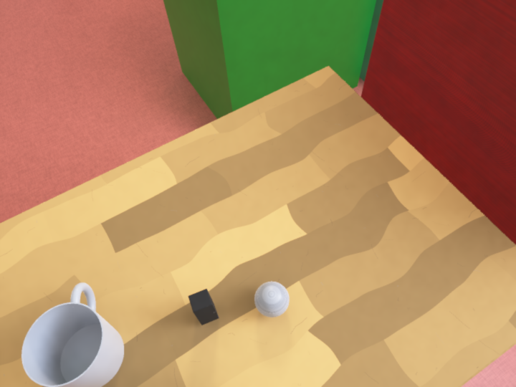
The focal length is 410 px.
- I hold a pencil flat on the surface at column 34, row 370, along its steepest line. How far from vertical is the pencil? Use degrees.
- 2 degrees
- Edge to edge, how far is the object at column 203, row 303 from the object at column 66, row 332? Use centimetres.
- 9.3 centimeters
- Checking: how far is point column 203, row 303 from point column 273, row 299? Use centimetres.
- 8.2 centimeters
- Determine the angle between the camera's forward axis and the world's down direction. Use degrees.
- 31 degrees
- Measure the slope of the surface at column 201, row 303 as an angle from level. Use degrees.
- 1 degree
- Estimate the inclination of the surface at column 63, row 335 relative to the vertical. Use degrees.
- 3 degrees
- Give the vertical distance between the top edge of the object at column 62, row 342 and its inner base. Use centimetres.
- 7.6 centimeters
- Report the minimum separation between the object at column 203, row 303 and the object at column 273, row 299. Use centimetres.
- 4.8 centimeters
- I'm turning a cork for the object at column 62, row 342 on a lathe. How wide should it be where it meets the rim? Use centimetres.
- 8.2 centimeters
